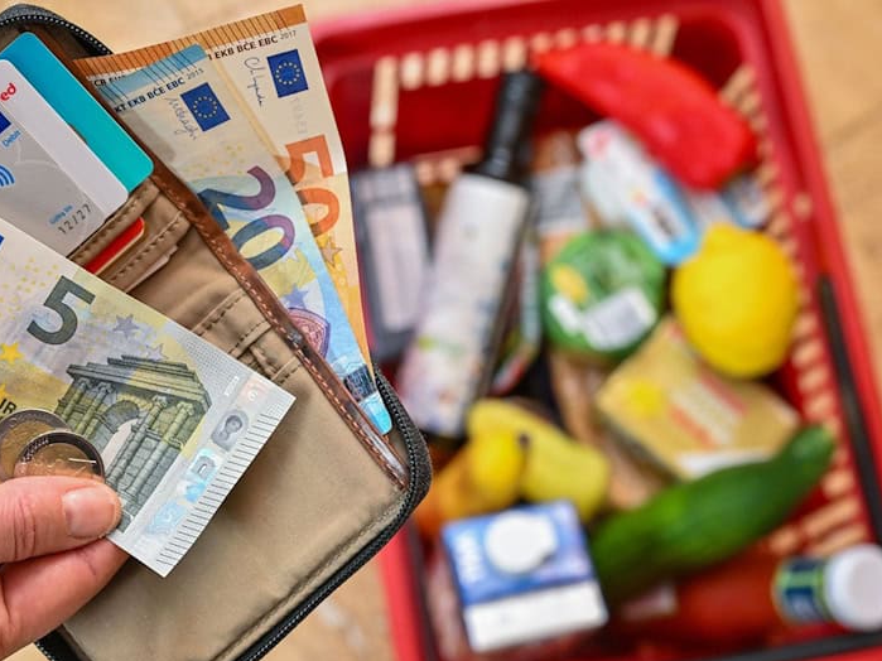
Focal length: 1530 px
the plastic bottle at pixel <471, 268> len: 23.8 centimeters
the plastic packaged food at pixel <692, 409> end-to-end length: 11.9 centimeters
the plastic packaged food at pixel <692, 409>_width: 7.2 centimeters
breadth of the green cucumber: 5.2 centimeters
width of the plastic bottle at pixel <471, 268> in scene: 5.0 centimeters
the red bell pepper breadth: 5.4 centimeters
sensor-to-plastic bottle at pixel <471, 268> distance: 97.2 centimeters
